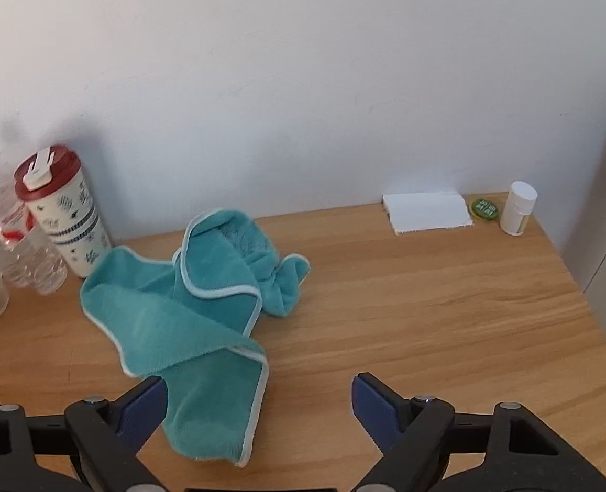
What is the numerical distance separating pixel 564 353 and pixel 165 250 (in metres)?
0.53

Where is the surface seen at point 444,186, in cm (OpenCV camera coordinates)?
(21.0, -9.1, 55.7)

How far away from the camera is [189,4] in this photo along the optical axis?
34.6 centimetres

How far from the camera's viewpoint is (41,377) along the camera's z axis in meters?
0.39

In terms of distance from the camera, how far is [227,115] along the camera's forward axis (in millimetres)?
446

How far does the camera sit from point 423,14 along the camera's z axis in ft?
1.25

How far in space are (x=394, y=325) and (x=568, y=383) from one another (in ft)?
0.73

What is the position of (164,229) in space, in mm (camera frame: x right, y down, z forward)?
(-199, -27, 547)

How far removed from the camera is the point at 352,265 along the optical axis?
1.592 ft

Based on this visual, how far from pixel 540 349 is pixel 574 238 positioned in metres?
0.41

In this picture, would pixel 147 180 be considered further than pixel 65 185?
Yes

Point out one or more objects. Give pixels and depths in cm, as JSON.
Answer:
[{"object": "white napkin", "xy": [428, 212], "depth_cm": 53.9}, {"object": "towel", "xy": [193, 327], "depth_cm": 36.2}]

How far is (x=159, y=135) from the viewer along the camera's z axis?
44.7cm

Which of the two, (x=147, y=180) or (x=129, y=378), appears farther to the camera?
(x=147, y=180)

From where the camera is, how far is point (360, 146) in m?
0.50

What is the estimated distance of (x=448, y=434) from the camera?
3.31 inches

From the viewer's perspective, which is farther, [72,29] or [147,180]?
[147,180]

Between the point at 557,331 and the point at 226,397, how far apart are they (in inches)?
15.33
